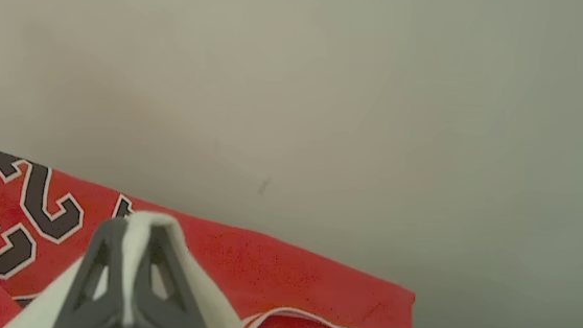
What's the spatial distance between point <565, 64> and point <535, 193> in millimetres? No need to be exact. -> 82mm
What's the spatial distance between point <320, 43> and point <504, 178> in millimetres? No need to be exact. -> 130mm
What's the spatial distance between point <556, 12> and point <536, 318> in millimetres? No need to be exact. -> 219mm
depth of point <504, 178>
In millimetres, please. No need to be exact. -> 331mm
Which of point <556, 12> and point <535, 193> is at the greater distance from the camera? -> Point <535, 193>
